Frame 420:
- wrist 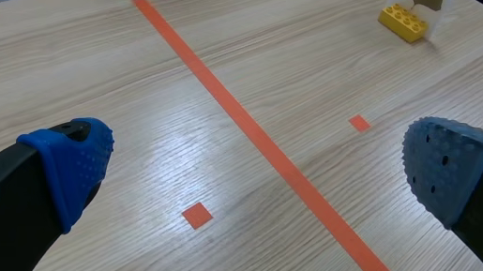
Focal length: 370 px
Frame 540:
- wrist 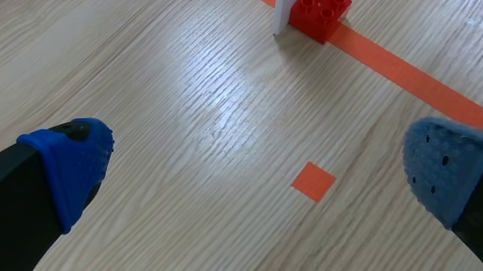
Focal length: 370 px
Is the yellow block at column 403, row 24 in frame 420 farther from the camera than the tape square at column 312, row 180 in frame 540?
Yes
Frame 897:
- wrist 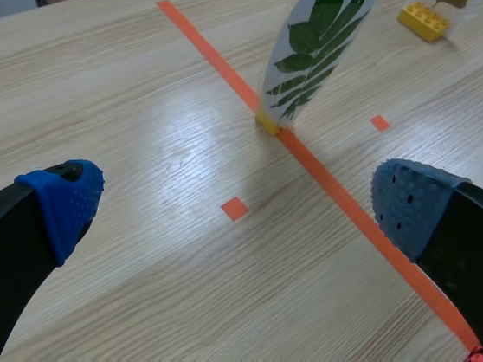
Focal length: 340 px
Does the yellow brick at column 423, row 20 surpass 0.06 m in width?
No
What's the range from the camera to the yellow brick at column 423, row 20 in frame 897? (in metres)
0.480 m
